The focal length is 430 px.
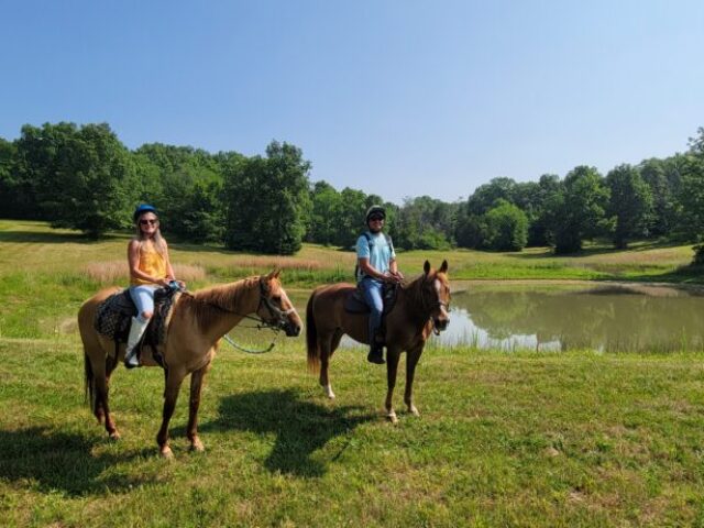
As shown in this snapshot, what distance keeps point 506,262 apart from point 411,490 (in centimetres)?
4699

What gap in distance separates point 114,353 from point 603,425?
645 cm

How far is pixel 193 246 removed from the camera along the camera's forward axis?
154 ft

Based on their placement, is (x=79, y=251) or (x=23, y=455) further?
(x=79, y=251)

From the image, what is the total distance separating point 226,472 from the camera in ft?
15.2

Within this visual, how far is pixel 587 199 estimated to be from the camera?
66.6 metres

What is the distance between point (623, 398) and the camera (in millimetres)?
6746

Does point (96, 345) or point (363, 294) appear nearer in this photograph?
point (96, 345)

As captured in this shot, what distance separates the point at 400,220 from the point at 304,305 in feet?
192

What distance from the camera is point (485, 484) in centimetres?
443

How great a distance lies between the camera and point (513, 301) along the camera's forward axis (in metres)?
26.0

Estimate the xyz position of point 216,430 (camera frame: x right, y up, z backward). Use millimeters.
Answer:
(-1788, -2193, -5605)

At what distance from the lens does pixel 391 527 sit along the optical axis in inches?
149

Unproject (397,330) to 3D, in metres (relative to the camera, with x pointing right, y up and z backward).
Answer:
(0.66, -0.97, -6.20)

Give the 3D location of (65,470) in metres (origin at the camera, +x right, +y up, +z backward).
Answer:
(-3.07, -2.21, -4.57)

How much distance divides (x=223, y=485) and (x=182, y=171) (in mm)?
82380

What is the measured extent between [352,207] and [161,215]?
32654 mm

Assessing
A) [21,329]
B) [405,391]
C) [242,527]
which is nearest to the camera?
[242,527]

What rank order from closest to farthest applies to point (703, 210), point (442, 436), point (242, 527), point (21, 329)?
point (242, 527)
point (442, 436)
point (21, 329)
point (703, 210)

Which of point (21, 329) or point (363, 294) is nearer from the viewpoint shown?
point (363, 294)

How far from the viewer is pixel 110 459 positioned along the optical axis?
16.0ft

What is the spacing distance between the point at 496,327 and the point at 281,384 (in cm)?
1353

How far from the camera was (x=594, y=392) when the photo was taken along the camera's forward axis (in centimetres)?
709
